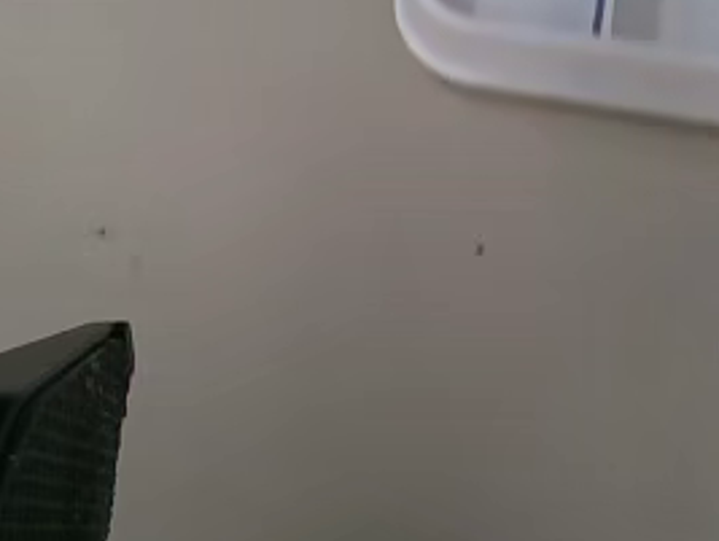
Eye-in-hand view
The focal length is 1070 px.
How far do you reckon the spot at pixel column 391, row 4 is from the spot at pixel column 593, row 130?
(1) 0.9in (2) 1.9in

(2)

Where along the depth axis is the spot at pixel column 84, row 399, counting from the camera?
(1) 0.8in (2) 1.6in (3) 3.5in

(3)

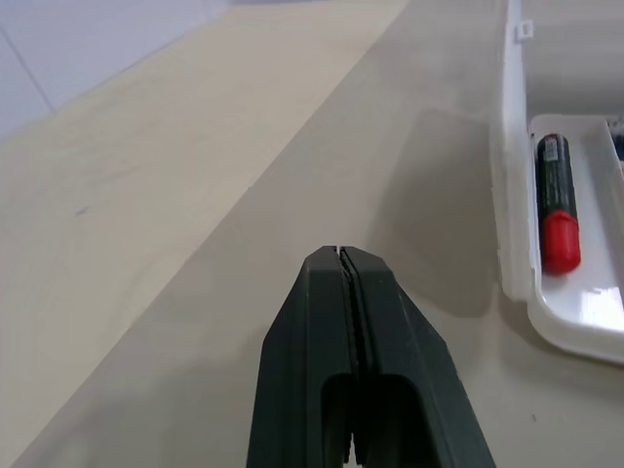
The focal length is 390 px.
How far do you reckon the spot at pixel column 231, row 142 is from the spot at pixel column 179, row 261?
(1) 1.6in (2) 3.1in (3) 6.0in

(3)

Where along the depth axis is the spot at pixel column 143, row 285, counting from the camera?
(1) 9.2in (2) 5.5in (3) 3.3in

(1)

